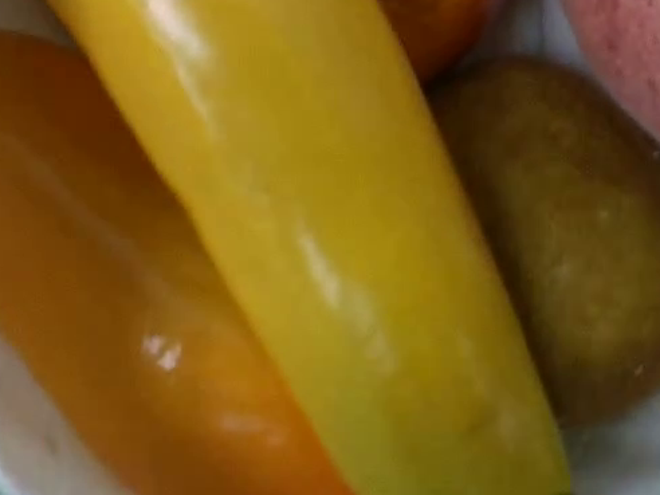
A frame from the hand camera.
Question: what is distance of the point at x=138, y=50 to the camera
Use a full sentence.
Answer: The point at x=138, y=50 has a depth from the camera of 0.157 metres.

Question: Seen from the camera, which is farther off, the point at x=392, y=71 or the point at x=657, y=275? Use a full sentence.
Answer: Of the point at x=392, y=71 and the point at x=657, y=275, the one with the larger depth is the point at x=657, y=275.

Question: What depth would a depth sensor at the camera report for the point at x=262, y=39? Use a full sentence.
Answer: The camera is separated from the point at x=262, y=39 by 0.155 metres.

Question: From where the camera stands, is the point at x=341, y=235 or the point at x=152, y=446 closer? Use a full sentence.
Answer: In the depth comparison of the point at x=341, y=235 and the point at x=152, y=446, the closer one is the point at x=341, y=235.

Question: Give an estimate of the distance between the point at x=341, y=235 and the point at x=542, y=334. Use a full sentence.
Answer: The point at x=341, y=235 and the point at x=542, y=334 sit about 0.050 metres from each other.

Question: If you stretched a string from the point at x=152, y=446 straight to the point at x=657, y=275, how long would it be? Use a full sentence.
Answer: Going straight from the point at x=152, y=446 to the point at x=657, y=275 covers 0.084 metres.

